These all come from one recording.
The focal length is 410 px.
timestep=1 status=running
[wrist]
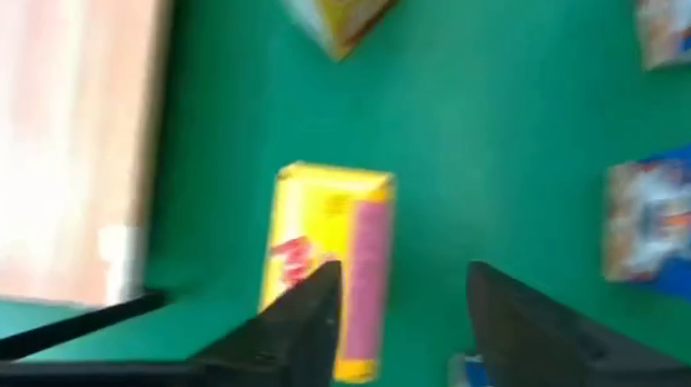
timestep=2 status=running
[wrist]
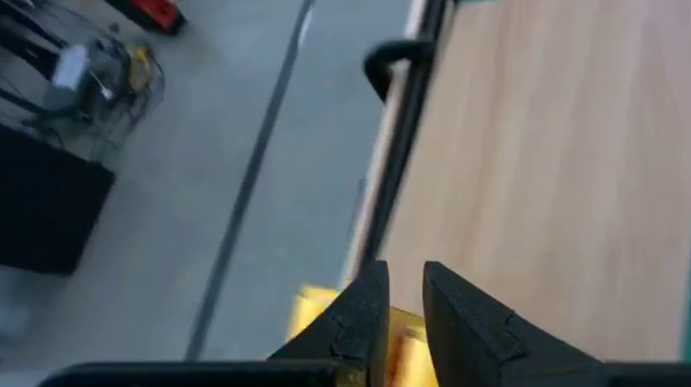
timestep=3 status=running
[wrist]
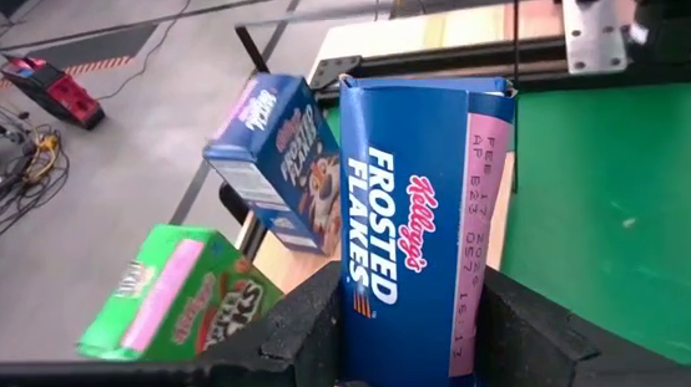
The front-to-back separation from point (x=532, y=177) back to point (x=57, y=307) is 130.1 cm.
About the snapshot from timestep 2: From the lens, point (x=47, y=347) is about 201.0 cm away.
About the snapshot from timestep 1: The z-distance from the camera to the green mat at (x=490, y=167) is 25.6 cm.
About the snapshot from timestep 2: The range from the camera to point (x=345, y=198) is 143.8 cm.
